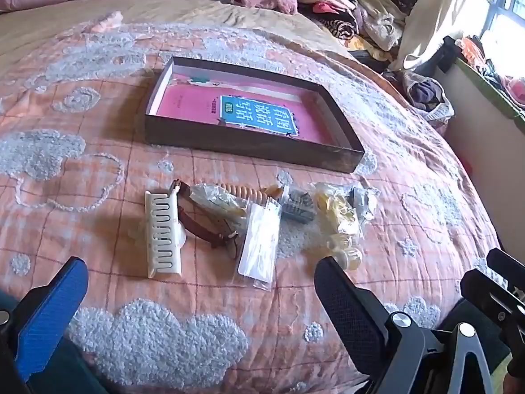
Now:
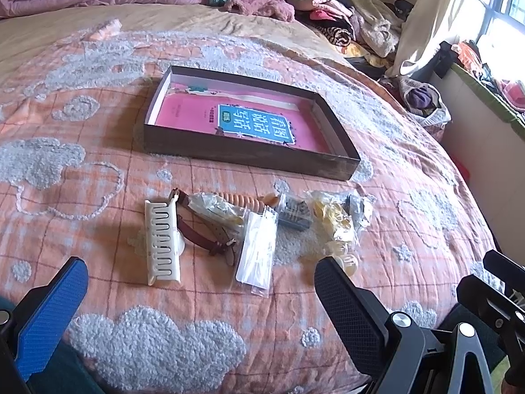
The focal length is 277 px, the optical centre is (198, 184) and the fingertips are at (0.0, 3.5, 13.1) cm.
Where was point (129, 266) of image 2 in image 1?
[129, 258]
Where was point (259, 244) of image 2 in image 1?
[262, 236]
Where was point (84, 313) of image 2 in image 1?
[83, 306]
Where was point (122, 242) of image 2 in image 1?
[122, 234]
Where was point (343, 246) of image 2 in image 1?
[347, 239]
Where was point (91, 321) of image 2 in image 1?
[90, 315]
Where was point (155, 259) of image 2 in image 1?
[155, 251]
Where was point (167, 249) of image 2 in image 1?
[167, 241]
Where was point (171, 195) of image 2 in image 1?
[172, 186]
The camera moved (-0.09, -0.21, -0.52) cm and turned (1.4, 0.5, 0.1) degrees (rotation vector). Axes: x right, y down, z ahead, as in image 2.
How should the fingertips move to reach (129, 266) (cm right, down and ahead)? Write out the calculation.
In image 1: (129, 258)
Lens distortion: small
Without the rotation = (129, 258) rotated by (-1.4, -0.5, -0.1) degrees = (126, 266)
Disparity in x = 126 - 129 = -3 px, too small to triangulate
Depth ≈ 24.2 cm
Right of the camera ≈ -6.4 cm
Down from the camera ≈ 7.5 cm
From the fingertips = (right, down, depth) - fingertips = (-6.4, 7.5, 24.2) - (0.0, 3.5, 13.1) = (-6.4, 4.0, 11.1) cm
Between the fingers? no
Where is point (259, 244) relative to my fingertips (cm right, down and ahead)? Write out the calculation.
In image 1: (262, 236)
Lens distortion: small
Without the rotation = (262, 236) rotated by (-1.4, -0.5, -0.1) degrees = (260, 243)
Disparity in x = 260 - 259 = 1 px, too small to triangulate
Depth ≈ 25.4 cm
Right of the camera ≈ 5.8 cm
Down from the camera ≈ 5.6 cm
From the fingertips = (right, down, depth) - fingertips = (5.8, 5.6, 25.4) - (0.0, 3.5, 13.1) = (5.8, 2.1, 12.3) cm
Between the fingers? no
